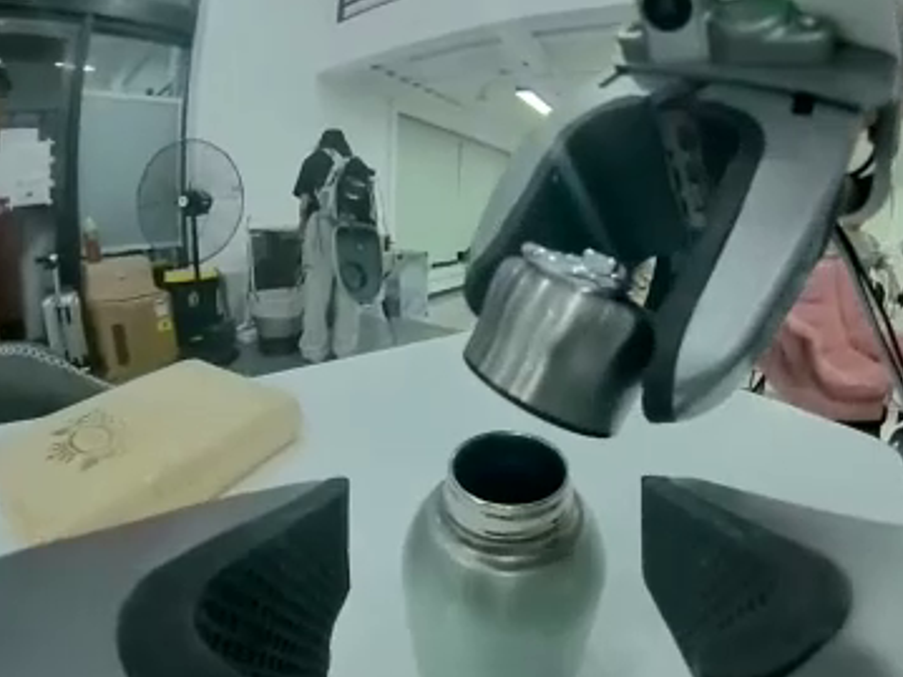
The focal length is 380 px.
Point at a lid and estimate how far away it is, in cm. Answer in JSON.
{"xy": [564, 328], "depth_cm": 9.2}
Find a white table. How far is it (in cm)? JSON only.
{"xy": [318, 406], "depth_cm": 36.1}
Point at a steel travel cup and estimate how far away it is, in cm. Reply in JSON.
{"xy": [499, 580], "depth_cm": 8.8}
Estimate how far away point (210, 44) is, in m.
2.173
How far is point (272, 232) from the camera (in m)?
2.539
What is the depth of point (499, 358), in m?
0.095
